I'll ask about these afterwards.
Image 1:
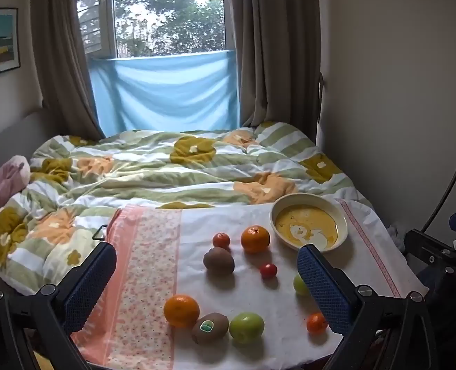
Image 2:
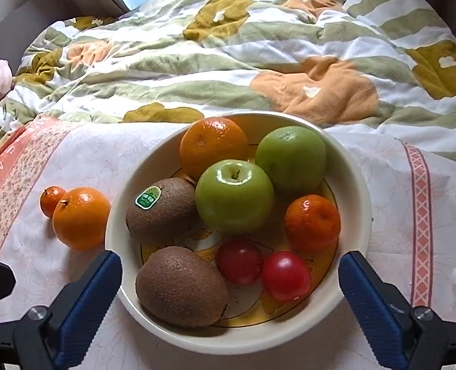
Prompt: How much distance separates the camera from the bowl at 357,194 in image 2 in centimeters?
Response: Around 18 cm

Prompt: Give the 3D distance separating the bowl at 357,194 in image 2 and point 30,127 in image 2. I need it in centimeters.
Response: Around 57 cm

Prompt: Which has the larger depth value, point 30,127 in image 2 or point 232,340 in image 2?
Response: Point 30,127 in image 2

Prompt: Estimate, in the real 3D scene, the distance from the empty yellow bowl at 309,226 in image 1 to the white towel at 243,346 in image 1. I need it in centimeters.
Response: Around 32 cm

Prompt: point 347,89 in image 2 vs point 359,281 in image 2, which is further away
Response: Point 347,89 in image 2

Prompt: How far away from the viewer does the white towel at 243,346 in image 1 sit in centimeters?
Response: Around 27 cm

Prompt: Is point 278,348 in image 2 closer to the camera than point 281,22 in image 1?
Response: Yes

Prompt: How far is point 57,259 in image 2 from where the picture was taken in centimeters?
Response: Around 25 cm

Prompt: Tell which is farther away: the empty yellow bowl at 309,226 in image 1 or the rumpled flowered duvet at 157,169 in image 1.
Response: The rumpled flowered duvet

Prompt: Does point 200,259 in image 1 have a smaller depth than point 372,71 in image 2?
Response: Yes

